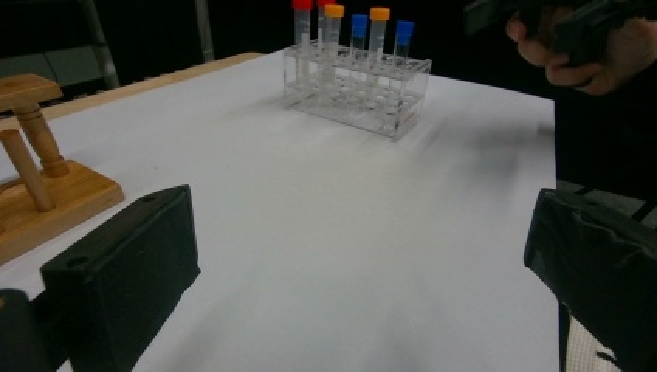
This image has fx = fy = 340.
Which sits in front relative to the camera, the point at x=109, y=163 or the point at x=293, y=346? Return JSON. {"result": "point at x=293, y=346"}
How much farther from the camera is the point at x=479, y=165 than the point at x=443, y=312? Use millimetres. Return JSON. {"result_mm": 146}
Between the point at x=186, y=168 and the point at x=507, y=306, which is further from where the shot was taken? Return JSON. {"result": "point at x=186, y=168"}
Please report the distance between the lens and the point at x=282, y=166. Use millimetres. Return JSON. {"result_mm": 314}
The point at x=109, y=163 and the point at x=282, y=166: distance? Use millimetres. Return JSON. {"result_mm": 156}
